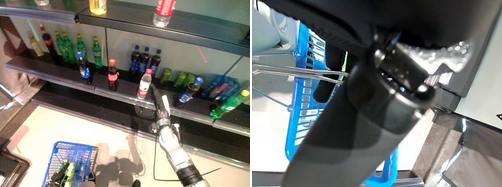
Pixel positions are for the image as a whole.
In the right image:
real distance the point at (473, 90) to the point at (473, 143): 0.421 m
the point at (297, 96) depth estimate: 0.286 m
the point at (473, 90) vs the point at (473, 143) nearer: the point at (473, 90)
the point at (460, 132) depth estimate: 0.867 m
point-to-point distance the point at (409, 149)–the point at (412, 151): 0.046 m
